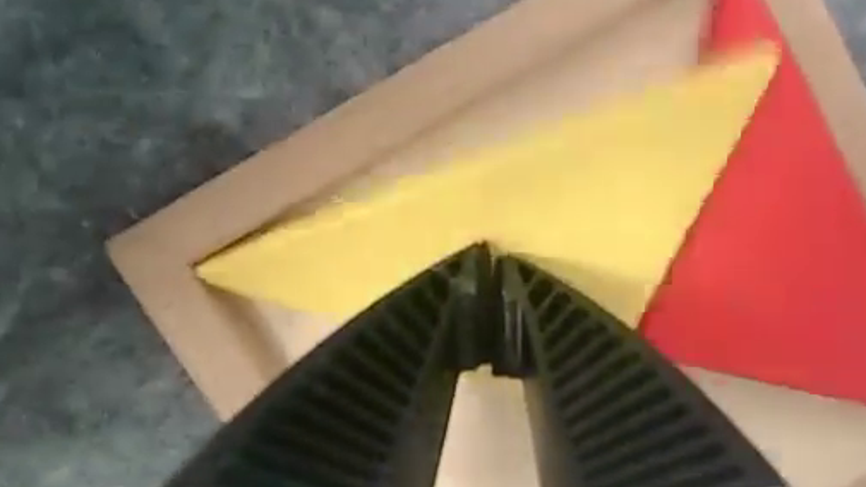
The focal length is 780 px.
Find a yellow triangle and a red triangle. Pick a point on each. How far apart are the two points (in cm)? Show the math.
Yellow triangle: pixel (597, 194), depth ≈ 13.2 cm
Red triangle: pixel (784, 292), depth ≈ 13.6 cm
Gap across the image ≈ 3.7 cm
Depth gap = 13.6 − 13.2 = 0.4 cm
Distance = √(gap across the image² + depth gap²) = √(3.7² + 0.4²) = 3.7 cm
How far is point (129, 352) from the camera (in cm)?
13.1
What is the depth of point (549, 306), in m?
0.113
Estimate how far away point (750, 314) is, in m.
0.135
